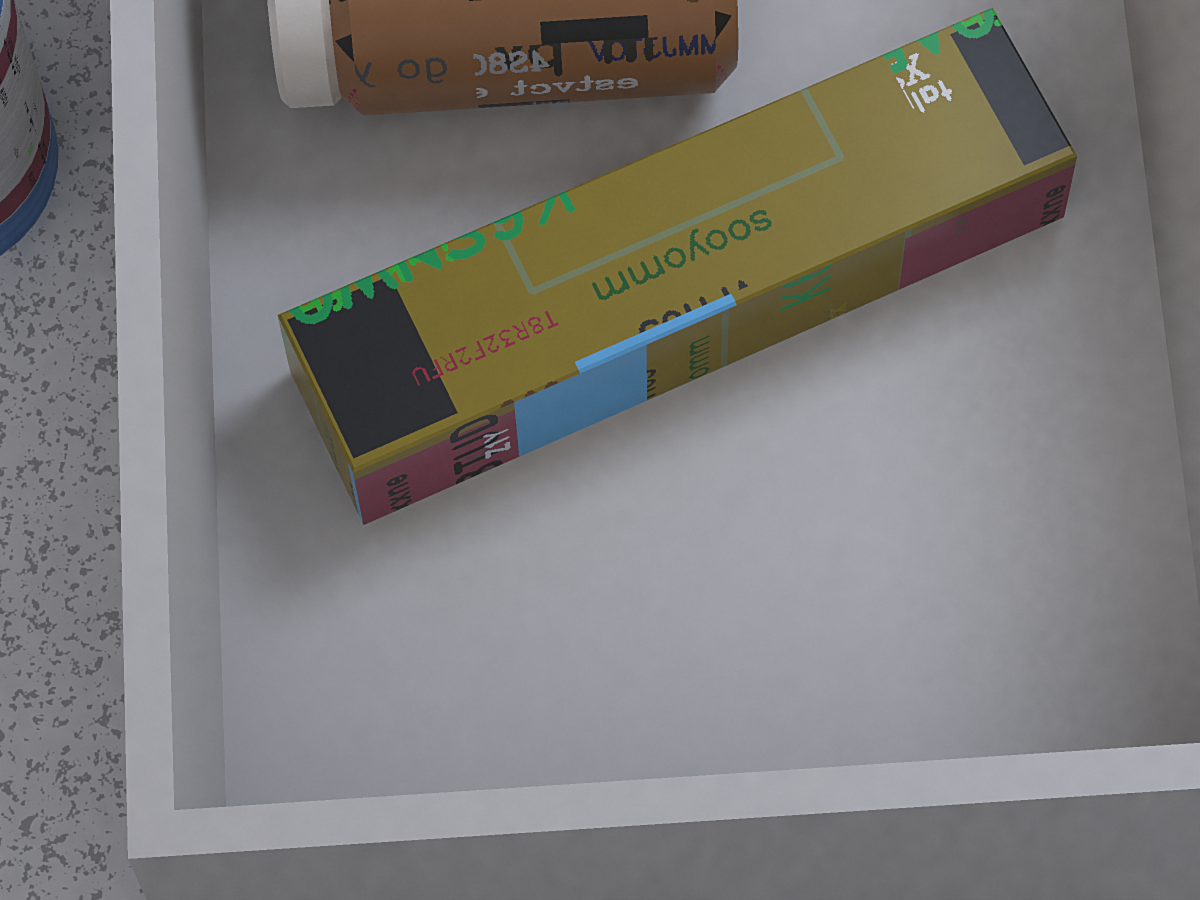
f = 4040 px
Measured from the camera, the box seen at (677, 264) is 0.985 metres away.
Between the box seen at (677, 264) and the spot at (169, 714), the distance is 0.195 metres.
In camera coordinates, the spot at (704, 387) has a depth of 1.013 metres.
